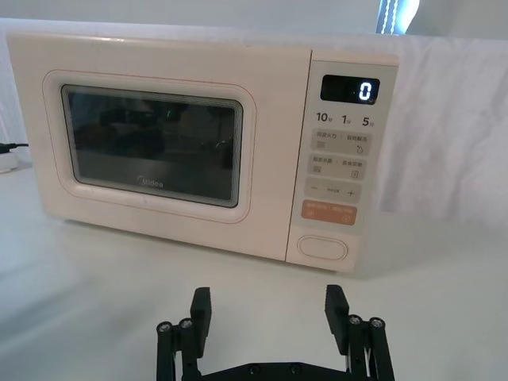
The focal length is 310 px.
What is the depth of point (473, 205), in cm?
59.0
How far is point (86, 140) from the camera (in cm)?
38.1
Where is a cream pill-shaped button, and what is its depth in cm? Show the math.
Pixel: (321, 248)
Edge pixels: (297, 243), (347, 252)
Apparent size = sqrt((347 - 297)^2 + (252 - 243)^2) = 51 px
Actual size: about 5.7 cm
Depth = focal length * actual size / apparent size = 310 * 5.7 / 51 = 34.6 cm
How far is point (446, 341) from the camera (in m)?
0.302
